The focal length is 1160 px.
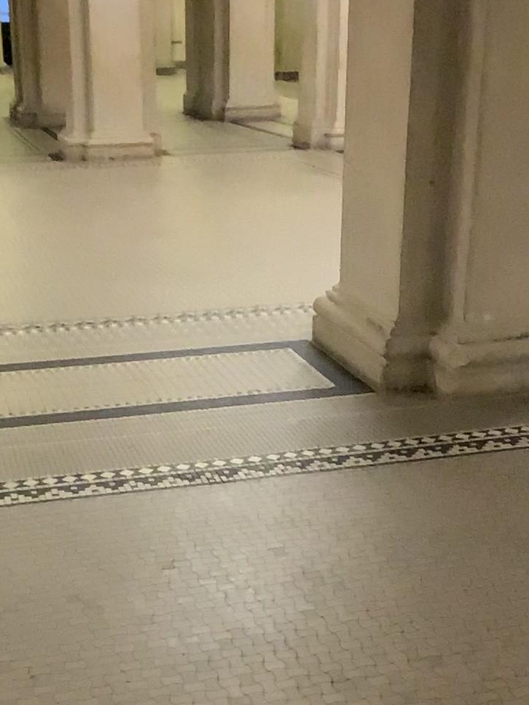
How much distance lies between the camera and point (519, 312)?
176 inches

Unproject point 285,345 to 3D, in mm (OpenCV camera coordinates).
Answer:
(88, -30, 4966)

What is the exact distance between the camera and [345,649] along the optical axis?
259 centimetres

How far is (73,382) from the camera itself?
4.48 meters

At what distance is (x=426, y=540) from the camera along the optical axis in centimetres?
316

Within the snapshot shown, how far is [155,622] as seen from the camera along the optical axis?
8.86 ft

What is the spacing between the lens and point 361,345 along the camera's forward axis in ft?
15.0

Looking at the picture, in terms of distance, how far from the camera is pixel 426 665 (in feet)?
8.31

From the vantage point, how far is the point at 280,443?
388 centimetres

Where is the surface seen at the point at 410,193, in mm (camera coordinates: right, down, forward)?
(543, -593, 4408)

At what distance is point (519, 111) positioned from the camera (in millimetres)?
4250

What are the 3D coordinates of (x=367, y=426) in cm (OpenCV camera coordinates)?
(36, 26, 405)
